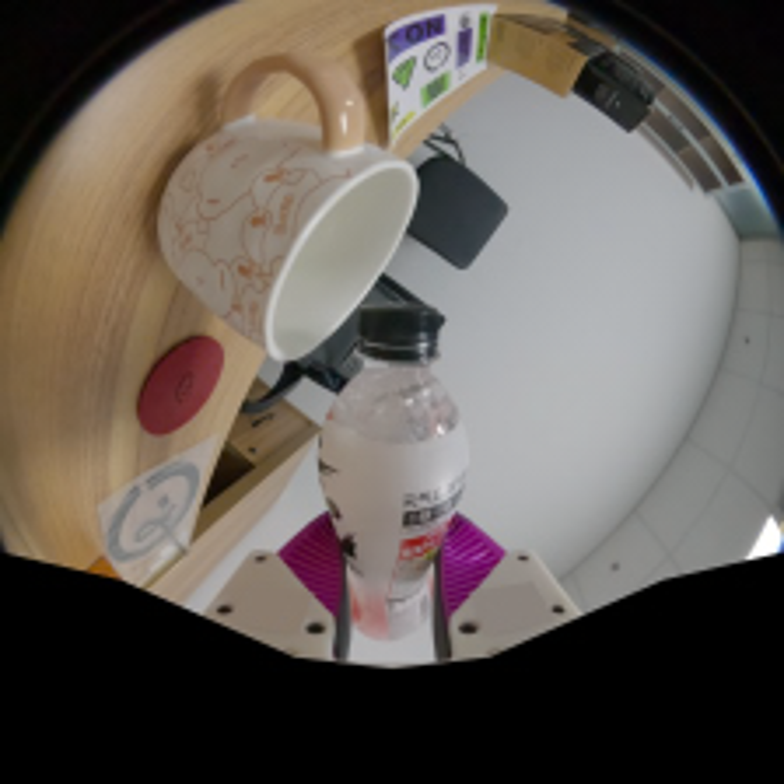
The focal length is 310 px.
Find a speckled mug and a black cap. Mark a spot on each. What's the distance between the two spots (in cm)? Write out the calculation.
Speckled mug: pixel (274, 232), depth: about 6.6 cm
Black cap: pixel (404, 330), depth: about 9.1 cm
Offset across the image: about 4.0 cm
Depth offset = 9.1 - 6.6 = 2.5 cm
Straight-line distance = sqrt(offset across the image^2 + depth offset^2) = sqrt(4.0^2 + 2.5^2) = 4.7 cm
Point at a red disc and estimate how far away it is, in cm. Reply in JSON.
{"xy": [183, 386], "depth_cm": 18.8}
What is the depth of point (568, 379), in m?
1.326
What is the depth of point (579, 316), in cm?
125.3
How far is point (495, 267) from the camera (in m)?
1.262
